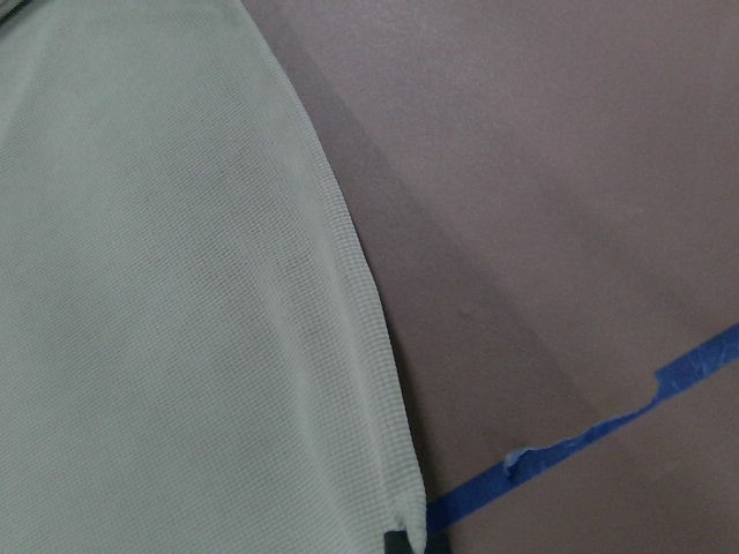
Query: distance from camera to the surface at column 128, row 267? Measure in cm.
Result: The surface at column 128, row 267 has a depth from the camera of 25.5 cm.
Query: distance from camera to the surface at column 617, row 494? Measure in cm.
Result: The distance between the lens and the surface at column 617, row 494 is 18.3 cm.
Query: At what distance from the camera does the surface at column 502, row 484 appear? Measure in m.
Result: The camera sees the surface at column 502, row 484 at a depth of 0.193 m.
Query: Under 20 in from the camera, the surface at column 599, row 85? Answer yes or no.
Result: yes
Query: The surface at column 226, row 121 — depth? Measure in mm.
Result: The z-distance from the camera to the surface at column 226, row 121 is 259 mm.
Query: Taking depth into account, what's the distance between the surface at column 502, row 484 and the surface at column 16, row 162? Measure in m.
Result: The segment joining the surface at column 502, row 484 and the surface at column 16, row 162 has a length of 0.293 m.
